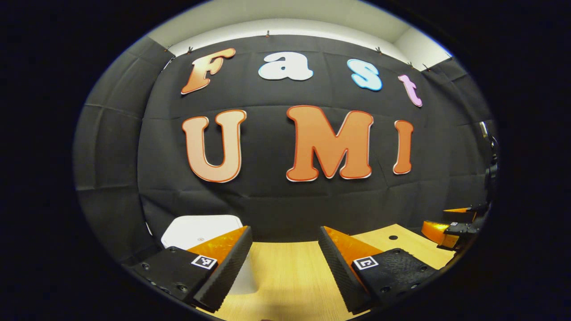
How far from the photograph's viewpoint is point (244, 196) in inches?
22.83

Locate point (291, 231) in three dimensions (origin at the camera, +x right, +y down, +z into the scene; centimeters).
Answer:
(3.4, 38.1, 62.9)

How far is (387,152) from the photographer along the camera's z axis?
570 millimetres

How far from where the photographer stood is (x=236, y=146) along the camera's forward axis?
547mm

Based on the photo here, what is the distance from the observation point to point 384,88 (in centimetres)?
54.6

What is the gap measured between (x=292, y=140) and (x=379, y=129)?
42.6 cm

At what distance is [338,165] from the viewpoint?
1.848ft

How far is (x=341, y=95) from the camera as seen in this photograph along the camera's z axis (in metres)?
0.548

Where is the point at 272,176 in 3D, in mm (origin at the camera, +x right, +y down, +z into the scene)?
(-51, 59, 568)

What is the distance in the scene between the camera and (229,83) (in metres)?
0.549

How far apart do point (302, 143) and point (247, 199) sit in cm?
35.3

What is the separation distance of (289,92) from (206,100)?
397 millimetres

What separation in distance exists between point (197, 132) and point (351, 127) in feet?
2.256

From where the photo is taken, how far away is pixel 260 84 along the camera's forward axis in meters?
0.544

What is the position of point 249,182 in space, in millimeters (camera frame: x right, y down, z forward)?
(-145, 87, 569)

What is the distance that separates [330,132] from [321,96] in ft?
0.641

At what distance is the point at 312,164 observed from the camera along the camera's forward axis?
55.9cm

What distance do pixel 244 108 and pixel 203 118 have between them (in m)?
0.204

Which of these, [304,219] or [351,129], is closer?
[351,129]
